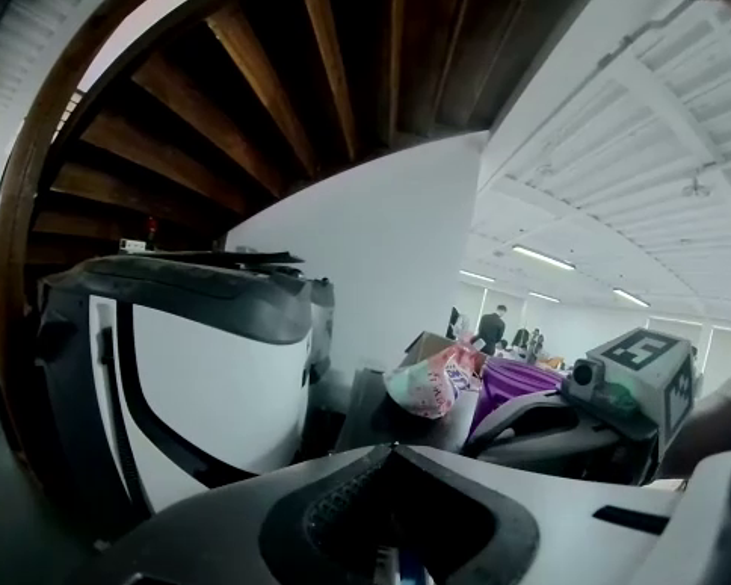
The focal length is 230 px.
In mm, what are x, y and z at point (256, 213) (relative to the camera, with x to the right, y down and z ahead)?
(-793, -585, 1602)

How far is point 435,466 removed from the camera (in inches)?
2.66

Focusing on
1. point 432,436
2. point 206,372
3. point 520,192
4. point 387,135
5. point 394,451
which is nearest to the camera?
point 394,451

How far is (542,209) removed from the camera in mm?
2065

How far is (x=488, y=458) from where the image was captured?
0.348ft

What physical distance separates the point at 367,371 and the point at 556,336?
5.358 m

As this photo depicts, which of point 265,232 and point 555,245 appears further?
point 555,245

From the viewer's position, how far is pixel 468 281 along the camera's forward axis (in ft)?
14.709

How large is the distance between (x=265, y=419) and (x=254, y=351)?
0.140 m

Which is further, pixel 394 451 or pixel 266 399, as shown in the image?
pixel 266 399

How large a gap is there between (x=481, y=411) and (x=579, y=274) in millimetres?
4943

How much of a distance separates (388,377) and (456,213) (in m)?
1.476

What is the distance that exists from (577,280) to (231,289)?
5445mm

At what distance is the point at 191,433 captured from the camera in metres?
0.301

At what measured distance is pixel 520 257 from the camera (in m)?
3.658

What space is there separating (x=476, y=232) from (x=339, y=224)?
9.603 feet

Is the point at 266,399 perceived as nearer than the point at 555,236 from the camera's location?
Yes

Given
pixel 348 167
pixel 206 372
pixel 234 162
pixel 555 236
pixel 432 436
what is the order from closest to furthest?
1. pixel 206 372
2. pixel 432 436
3. pixel 234 162
4. pixel 348 167
5. pixel 555 236

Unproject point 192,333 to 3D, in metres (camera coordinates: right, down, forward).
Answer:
(-0.268, 0.053, 0.310)

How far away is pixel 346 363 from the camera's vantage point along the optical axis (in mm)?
1625

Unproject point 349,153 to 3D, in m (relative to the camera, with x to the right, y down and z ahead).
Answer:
(-0.112, -0.897, 1.407)

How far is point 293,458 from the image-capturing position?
448mm

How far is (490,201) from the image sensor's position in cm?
252.9
